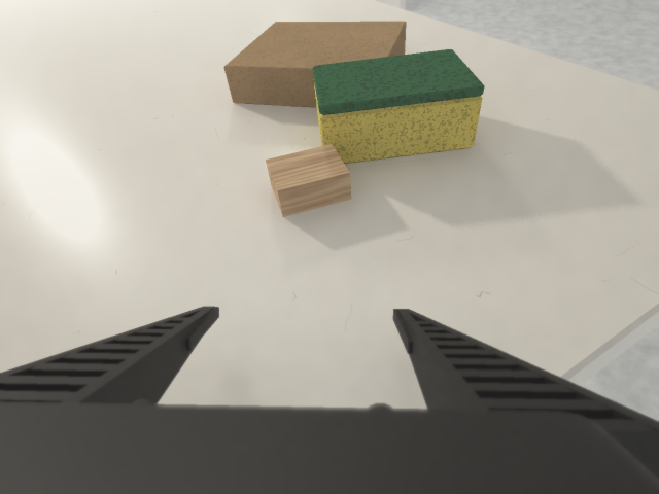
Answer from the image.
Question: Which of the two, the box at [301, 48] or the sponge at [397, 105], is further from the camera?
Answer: the box

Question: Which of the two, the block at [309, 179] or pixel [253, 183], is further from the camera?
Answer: pixel [253, 183]

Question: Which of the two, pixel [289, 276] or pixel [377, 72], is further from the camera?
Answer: pixel [377, 72]

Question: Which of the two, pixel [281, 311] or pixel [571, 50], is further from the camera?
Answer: pixel [571, 50]

